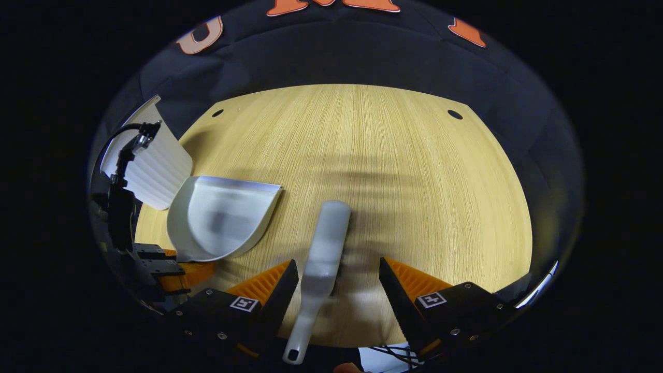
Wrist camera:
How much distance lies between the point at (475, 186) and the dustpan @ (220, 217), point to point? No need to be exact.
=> about 47 cm
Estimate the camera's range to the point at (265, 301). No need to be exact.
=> about 8 cm
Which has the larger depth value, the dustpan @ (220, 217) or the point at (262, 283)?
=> the dustpan @ (220, 217)
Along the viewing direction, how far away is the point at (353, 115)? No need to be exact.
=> about 35 cm
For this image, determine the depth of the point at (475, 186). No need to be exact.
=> about 24 cm
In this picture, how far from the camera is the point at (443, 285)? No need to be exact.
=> about 8 cm
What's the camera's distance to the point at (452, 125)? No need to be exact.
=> about 34 cm
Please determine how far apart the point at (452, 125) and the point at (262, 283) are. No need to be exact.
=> about 55 cm
